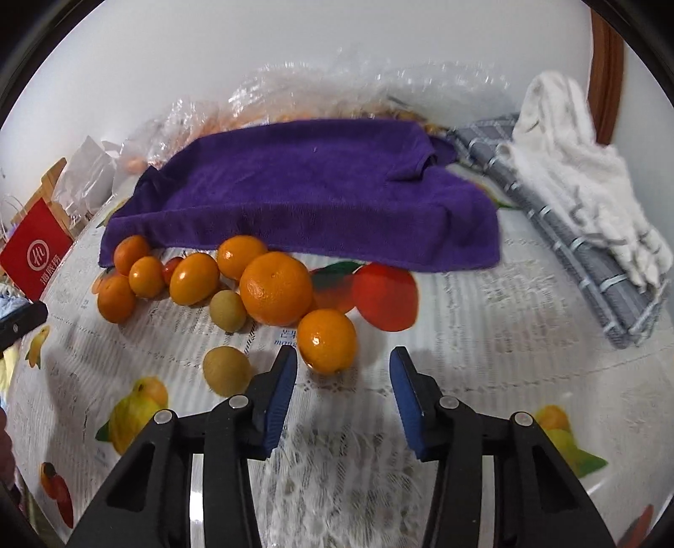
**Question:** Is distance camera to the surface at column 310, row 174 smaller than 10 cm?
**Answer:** No.

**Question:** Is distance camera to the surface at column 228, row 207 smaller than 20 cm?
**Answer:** Yes.

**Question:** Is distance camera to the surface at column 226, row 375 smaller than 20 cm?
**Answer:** Yes.

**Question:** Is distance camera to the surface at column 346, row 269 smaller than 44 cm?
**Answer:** Yes.

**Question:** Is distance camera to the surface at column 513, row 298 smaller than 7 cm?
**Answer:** No.

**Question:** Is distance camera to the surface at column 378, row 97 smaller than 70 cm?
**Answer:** Yes.

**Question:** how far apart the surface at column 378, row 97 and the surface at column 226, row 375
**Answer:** Close to 37.9 cm.

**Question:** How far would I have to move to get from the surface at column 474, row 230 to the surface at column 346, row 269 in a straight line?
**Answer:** About 9.4 cm, straight-line.

